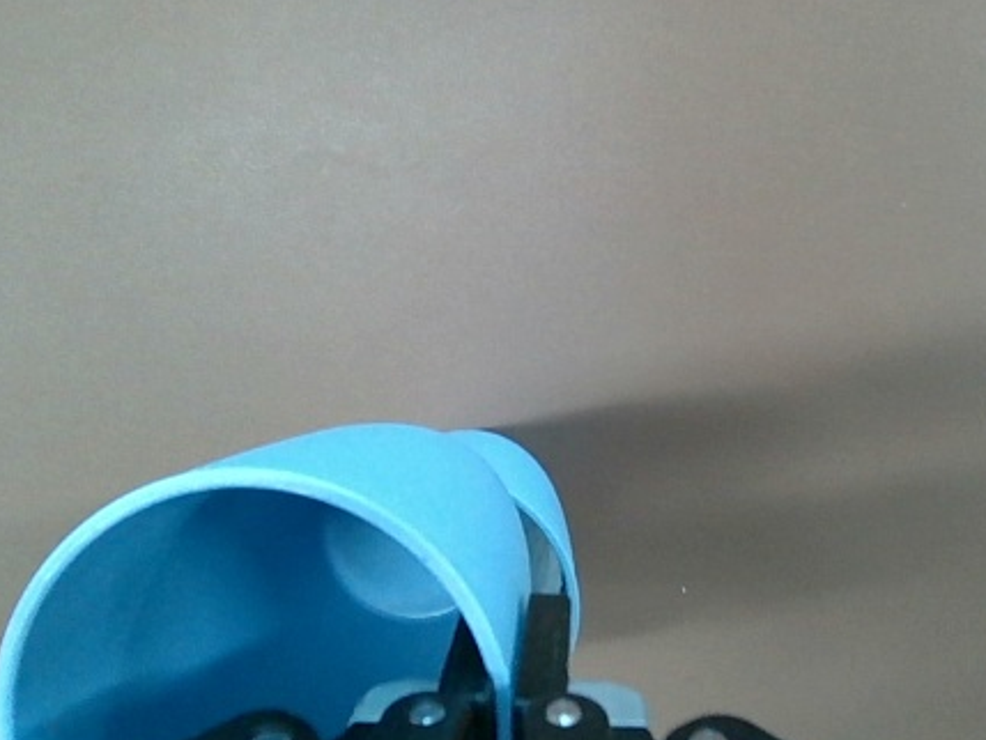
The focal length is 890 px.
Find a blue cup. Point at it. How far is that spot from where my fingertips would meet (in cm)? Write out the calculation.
Where the fingertips would meet: pixel (521, 651), depth ~ 16.4 cm
Blue cup: pixel (295, 575), depth ~ 20.3 cm
Ahead = object depth - fingertip depth = 20.3 - 16.4 = 3.9 cm
Right of the fingertips ~ -5.5 cm
Down from the fingertips ~ -0.3 cm
Total distance = sqrt(ahead**2 + right**2 + down**2) = sqrt(3.9**2 + (-5.5)**2 + (-0.3)**2) = 6.7 cm
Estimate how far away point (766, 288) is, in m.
0.334
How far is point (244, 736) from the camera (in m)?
0.109
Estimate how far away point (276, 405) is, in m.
0.336
